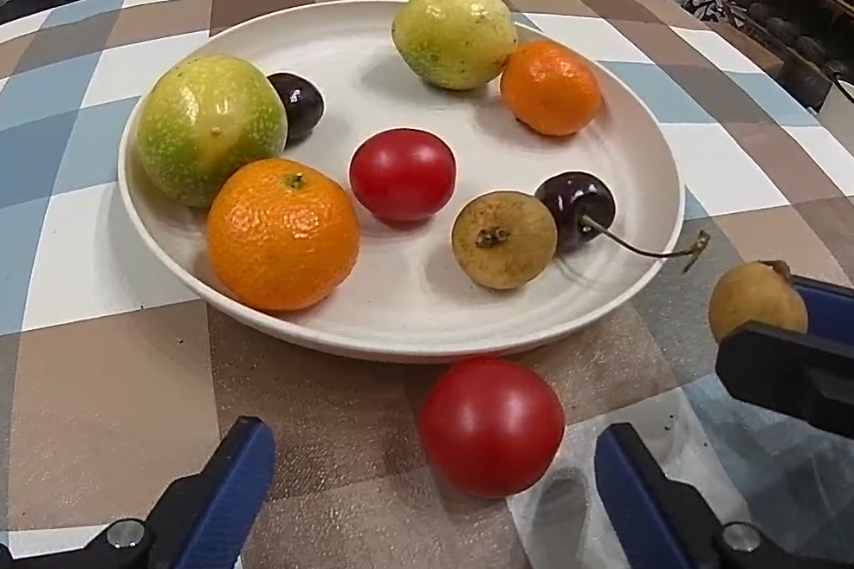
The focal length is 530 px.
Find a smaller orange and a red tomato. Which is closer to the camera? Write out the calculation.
Smaller orange: at (550, 87), depth: about 23.0 cm
Red tomato: at (490, 423), depth: about 12.6 cm
Depths: 12.6 < 23.0
Closer: red tomato
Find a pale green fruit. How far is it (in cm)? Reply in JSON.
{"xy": [455, 35], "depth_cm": 23.6}
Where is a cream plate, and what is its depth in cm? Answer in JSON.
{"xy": [656, 151], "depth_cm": 21.8}
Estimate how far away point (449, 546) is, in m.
0.134
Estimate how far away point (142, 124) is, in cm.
16.2
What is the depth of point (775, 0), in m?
1.373
